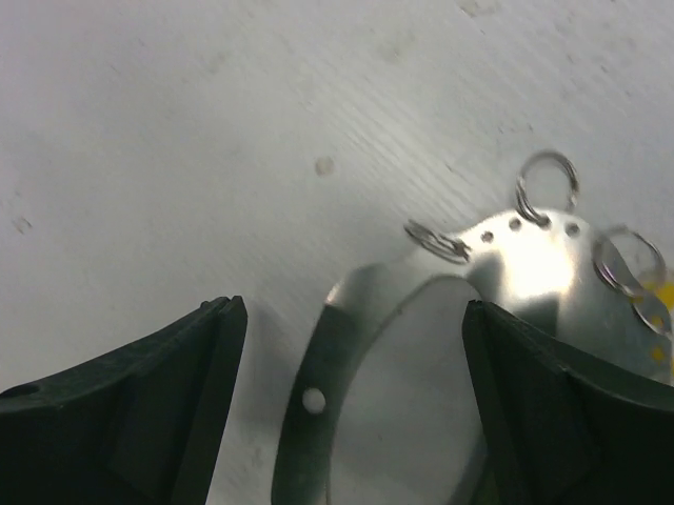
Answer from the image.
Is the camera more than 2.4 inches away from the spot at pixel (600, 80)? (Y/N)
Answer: Y.
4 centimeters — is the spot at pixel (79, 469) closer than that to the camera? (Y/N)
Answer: N.
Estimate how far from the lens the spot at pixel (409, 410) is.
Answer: 15.6 centimeters.
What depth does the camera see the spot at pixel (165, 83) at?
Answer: 17.6 centimeters.
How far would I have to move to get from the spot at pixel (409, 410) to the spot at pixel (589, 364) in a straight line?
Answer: 8.0 centimeters.
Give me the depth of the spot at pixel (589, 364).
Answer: 8.8 centimeters.
